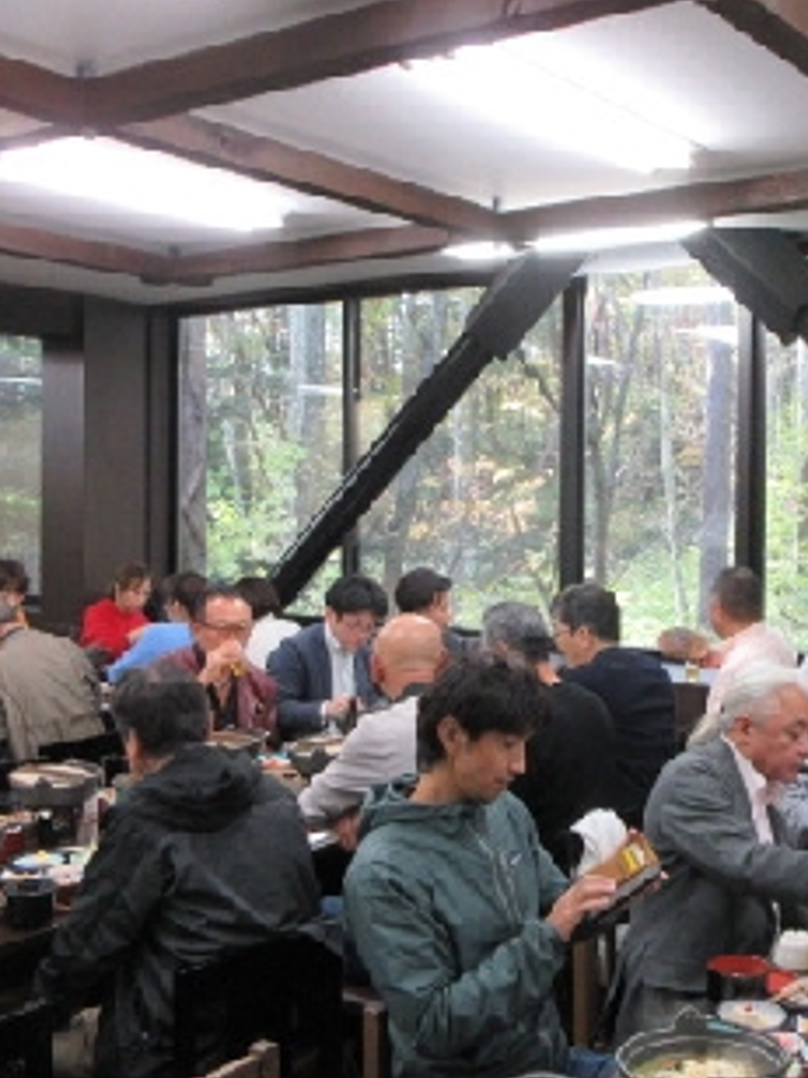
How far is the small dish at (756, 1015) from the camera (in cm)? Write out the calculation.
Endpoints: (716, 1014), (787, 1016)
Actual size ≈ 13.5 cm
Size in pixels = √((787 − 716)² + (1016 − 1014)²) = 71 px
Focal length ≈ 1270 px
Depth = focal length × actual size ÷ size in pixels = 1270 × 13.5 ÷ 71 = 241.5 cm
